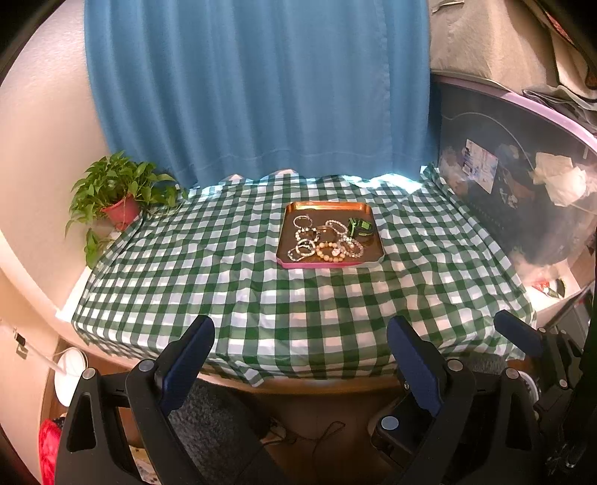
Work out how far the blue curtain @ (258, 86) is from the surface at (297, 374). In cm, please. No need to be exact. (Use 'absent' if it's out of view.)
81
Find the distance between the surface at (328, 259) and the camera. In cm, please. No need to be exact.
52
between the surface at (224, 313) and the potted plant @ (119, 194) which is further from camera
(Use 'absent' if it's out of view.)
potted plant @ (119, 194)
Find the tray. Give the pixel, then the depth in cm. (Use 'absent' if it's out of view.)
(290, 257), 54 centimeters
